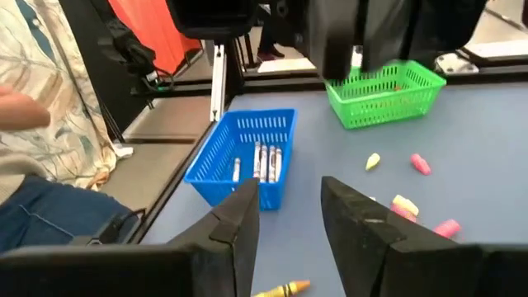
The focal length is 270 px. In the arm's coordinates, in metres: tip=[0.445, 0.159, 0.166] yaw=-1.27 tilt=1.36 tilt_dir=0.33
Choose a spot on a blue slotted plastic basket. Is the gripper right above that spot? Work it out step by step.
Blue slotted plastic basket: pixel (244, 127)
Going straight down, the gripper lands: below the image
Error right in the image ≈ -0.061 m
Error up in the image ≈ 0.287 m
Image right, in the arm's axes = (cos(yaw), sin(yaw)) = (cos(-1.27), sin(-1.27)) = (0.296, -0.955)
Image up, in the arm's axes = (-sin(yaw), cos(yaw)) = (0.955, 0.296)
Move = error right * image right + error up * image up = -0.061 * (0.296, -0.955) + 0.287 * (0.955, 0.296) = (0.256, 0.143) m
Target = tip + move = (0.445, 0.159) + (0.256, 0.143) = (0.701, 0.302) m
Distance to move = sqrt(0.256^2 + 0.143^2) = 0.293 m
Lined up (within 0.02 m)? 0.293 >= 0.02, so no
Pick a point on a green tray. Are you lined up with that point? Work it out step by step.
Green tray: pixel (389, 95)
Going straight down, the gripper lands: below the image
Error right in the image ≈ 0.152 m
Error up in the image ≈ 0.273 m
Image right, in the arm's axes = (cos(yaw), sin(yaw)) = (cos(-1.27), sin(-1.27)) = (0.296, -0.955)
Image up, in the arm's axes = (-sin(yaw), cos(yaw)) = (0.955, 0.296)
Move = error right * image right + error up * image up = 0.152 * (0.296, -0.955) + 0.273 * (0.955, 0.296) = (0.306, -0.064) m
Target = tip + move = (0.445, 0.159) + (0.306, -0.064) = (0.751, 0.095) m
Distance to move = sqrt(0.306^2 + (-0.064)^2) = 0.313 m
Lined up (within 0.02 m)? 0.313 >= 0.02, so no
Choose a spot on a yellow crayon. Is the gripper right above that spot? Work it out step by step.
Yellow crayon: pixel (374, 157)
Going straight down, the gripper lands: below the image
Error right in the image ≈ 0.108 m
Error up in the image ≈ 0.198 m
Image right, in the arm's axes = (cos(yaw), sin(yaw)) = (cos(-1.27), sin(-1.27)) = (0.296, -0.955)
Image up, in the arm's axes = (-sin(yaw), cos(yaw)) = (0.955, 0.296)
Move = error right * image right + error up * image up = 0.108 * (0.296, -0.955) + 0.198 * (0.955, 0.296) = (0.221, -0.045) m
Target = tip + move = (0.445, 0.159) + (0.221, -0.045) = (0.666, 0.114) m
Distance to move = sqrt(0.221^2 + (-0.045)^2) = 0.226 m
Lined up (within 0.02 m)? 0.226 >= 0.02, so no
